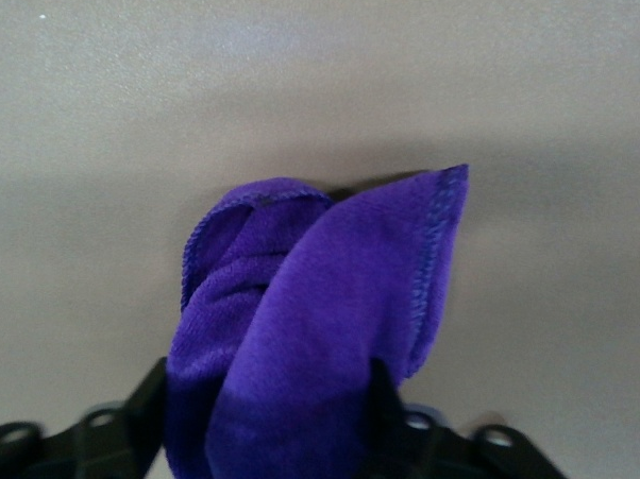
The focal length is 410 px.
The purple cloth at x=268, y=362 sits 6 cm from the gripper's fingertips.
